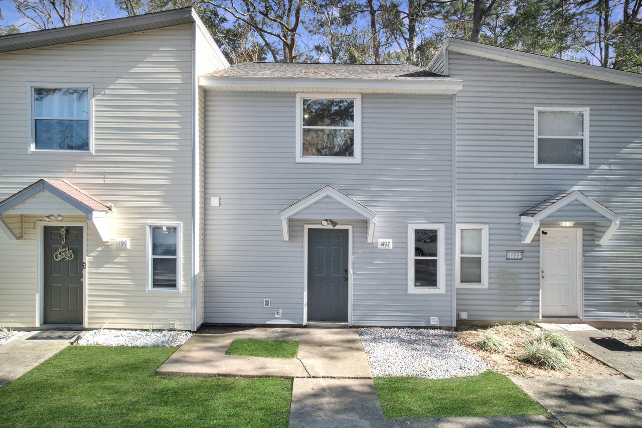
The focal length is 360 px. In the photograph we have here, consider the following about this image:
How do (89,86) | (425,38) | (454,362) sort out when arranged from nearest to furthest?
(454,362), (89,86), (425,38)

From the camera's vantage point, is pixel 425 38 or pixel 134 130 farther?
pixel 425 38

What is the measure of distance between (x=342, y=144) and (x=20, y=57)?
6.68 m

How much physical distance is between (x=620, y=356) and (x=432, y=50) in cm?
1499

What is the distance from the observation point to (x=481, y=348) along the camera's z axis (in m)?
6.75

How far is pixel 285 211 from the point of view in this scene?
7.23 metres

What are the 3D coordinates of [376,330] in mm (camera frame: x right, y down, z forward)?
(1176, 2457, 7566)

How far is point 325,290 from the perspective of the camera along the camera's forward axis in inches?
309

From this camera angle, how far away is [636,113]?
8148mm

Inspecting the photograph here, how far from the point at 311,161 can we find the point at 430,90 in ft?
9.61

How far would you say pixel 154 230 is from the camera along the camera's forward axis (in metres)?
7.33

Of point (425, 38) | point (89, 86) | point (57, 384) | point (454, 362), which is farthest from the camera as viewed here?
point (425, 38)

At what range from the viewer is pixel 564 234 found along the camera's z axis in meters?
8.32

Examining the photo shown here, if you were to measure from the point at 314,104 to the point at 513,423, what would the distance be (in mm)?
6473

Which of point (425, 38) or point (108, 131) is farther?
point (425, 38)

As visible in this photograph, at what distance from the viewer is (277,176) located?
7.69m

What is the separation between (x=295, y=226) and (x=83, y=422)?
4680 mm

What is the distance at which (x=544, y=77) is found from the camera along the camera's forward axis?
816 cm

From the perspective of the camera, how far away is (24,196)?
666 cm

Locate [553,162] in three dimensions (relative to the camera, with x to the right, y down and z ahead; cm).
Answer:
(532, -118, 821)

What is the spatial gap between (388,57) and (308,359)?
53.1 ft

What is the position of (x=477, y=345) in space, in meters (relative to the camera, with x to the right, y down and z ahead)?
(2.98, 2.51, 6.86)

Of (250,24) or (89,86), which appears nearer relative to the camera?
(89,86)
